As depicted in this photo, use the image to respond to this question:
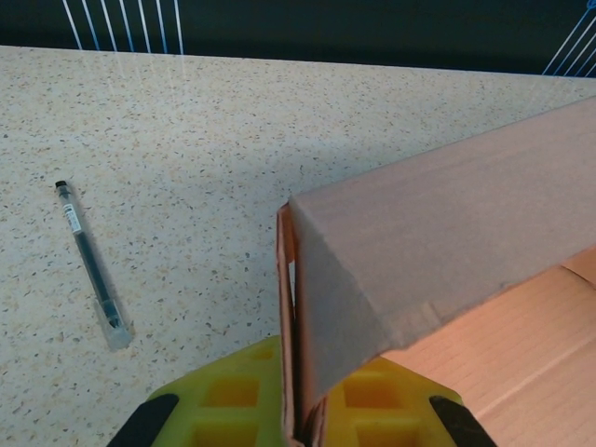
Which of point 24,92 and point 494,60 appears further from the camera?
point 494,60

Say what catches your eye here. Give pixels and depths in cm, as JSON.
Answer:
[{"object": "paper box", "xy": [446, 232], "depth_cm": 6.3}, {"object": "slim pen", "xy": [90, 263], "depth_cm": 23.9}]

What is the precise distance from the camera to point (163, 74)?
38.2 centimetres

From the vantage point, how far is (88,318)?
22.3cm

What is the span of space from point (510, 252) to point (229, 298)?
0.207 meters

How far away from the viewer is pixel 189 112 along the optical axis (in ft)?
1.153

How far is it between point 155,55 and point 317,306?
0.424 m

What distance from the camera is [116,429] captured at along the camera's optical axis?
19.2 cm

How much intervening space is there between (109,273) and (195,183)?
0.317ft

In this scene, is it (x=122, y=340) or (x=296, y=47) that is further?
(x=296, y=47)

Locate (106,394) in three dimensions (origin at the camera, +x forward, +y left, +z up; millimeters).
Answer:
(201, 107, -96)

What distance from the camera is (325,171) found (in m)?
0.327

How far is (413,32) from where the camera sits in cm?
44.7

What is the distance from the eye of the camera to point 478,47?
0.476 metres

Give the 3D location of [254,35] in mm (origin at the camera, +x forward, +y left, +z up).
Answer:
(425, 51, 221)

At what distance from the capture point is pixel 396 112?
0.397 meters

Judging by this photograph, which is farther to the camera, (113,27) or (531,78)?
(531,78)

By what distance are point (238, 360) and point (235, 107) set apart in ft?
1.074
